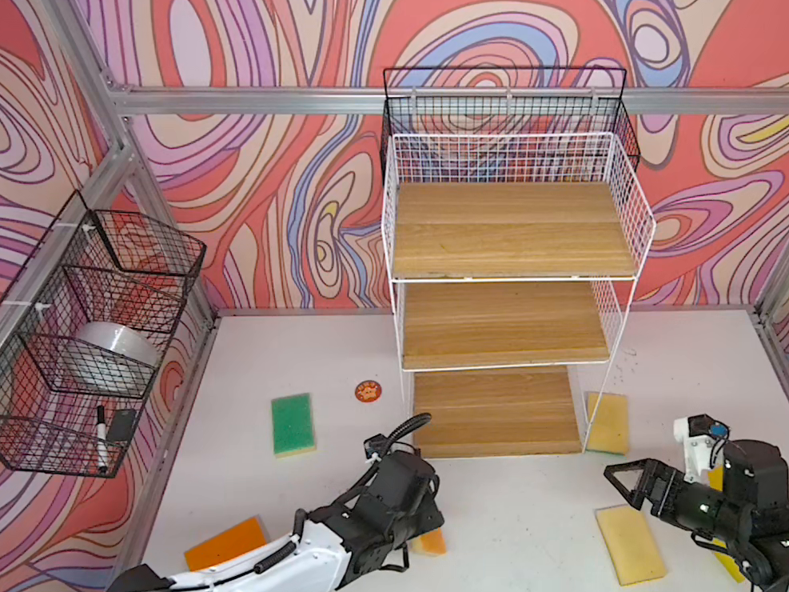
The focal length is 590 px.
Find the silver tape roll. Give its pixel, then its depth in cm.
(113, 346), 74.0 cm
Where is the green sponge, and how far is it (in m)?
(292, 415), 1.048 m
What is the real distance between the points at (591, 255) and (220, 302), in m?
0.85
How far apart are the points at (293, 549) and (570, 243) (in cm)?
47.8
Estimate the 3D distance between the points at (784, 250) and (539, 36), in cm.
67.3
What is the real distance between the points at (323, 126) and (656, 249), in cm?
67.8
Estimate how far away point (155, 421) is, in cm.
107.0
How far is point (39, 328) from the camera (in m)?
0.73
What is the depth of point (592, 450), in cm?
101.1
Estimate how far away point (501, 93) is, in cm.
92.2
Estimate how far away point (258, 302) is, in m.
1.25
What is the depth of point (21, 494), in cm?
74.7
